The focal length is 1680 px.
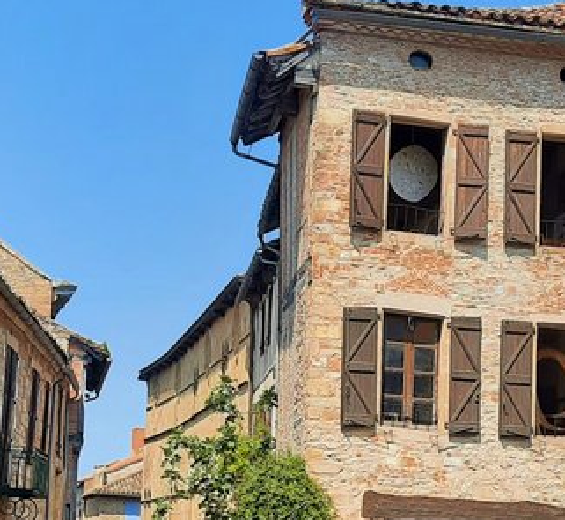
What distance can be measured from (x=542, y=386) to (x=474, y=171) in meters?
3.44

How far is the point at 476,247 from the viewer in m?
22.5

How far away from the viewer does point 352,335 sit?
71.6 feet

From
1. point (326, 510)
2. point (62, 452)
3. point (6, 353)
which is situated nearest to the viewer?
point (326, 510)

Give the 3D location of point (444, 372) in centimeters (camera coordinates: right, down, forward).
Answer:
(215, 149, 2216)

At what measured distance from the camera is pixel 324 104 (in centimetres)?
2214

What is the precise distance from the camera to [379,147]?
22.2 meters

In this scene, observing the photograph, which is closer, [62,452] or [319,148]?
[319,148]

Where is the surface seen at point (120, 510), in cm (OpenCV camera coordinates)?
(-556, 860, 5808)

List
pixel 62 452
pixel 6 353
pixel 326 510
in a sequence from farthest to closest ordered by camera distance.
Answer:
pixel 62 452 → pixel 6 353 → pixel 326 510

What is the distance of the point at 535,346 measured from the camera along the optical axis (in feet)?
74.1

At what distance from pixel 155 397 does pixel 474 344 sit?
2735 cm

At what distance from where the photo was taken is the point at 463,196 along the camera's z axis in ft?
73.7

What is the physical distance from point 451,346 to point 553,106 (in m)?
3.69

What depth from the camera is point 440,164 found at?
22962 millimetres

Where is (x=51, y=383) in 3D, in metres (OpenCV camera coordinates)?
(-5.04, 2.70, 36.99)

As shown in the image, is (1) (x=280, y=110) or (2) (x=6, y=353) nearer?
(1) (x=280, y=110)

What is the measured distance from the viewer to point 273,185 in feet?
84.9

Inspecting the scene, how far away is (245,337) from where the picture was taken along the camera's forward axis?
31.0 meters

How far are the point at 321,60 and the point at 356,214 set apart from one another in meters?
2.09

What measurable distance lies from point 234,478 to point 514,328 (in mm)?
4482

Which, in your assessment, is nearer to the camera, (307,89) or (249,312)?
(307,89)

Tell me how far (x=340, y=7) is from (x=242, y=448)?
621 cm
